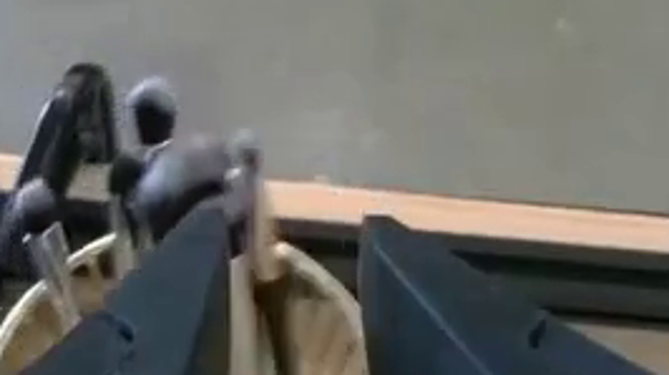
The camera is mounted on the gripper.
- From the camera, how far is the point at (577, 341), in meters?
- 0.076 m
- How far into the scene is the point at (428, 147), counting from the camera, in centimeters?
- 129.4 cm
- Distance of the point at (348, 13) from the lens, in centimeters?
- 140.0 cm
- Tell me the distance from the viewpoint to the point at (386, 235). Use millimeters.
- 99 mm
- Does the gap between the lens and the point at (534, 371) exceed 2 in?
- yes
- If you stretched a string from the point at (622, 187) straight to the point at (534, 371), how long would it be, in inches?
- 51.5 in
